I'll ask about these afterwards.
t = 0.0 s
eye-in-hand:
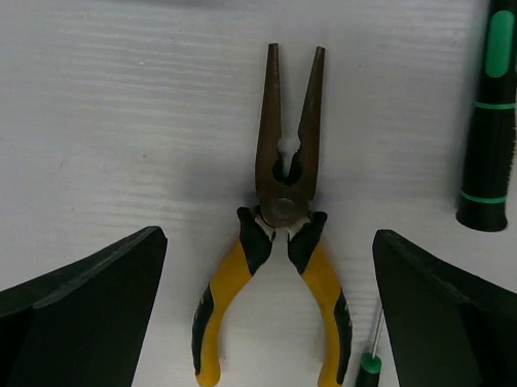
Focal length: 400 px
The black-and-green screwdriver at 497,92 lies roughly 94 millimetres from the fingertips.
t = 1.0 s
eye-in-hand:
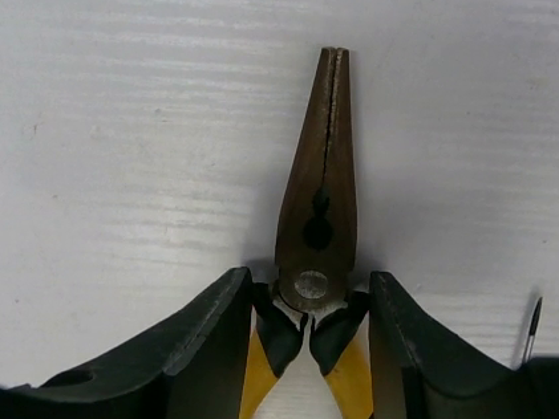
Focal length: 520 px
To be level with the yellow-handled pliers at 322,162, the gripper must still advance 9 millimetres.
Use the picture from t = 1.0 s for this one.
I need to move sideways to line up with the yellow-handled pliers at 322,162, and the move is 4 millimetres to the right.
